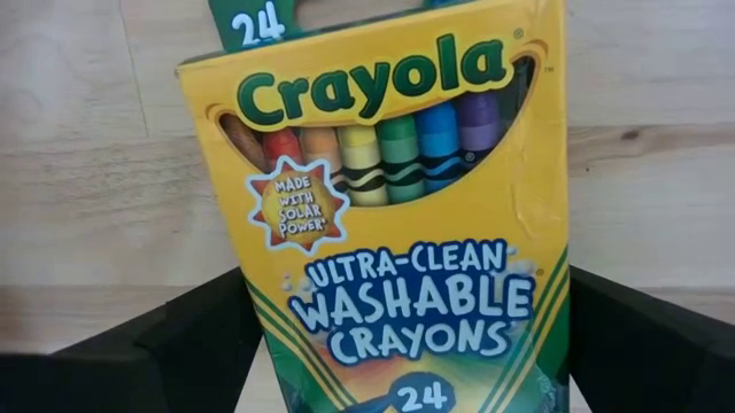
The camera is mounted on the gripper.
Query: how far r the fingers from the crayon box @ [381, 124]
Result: 5.2 centimeters.
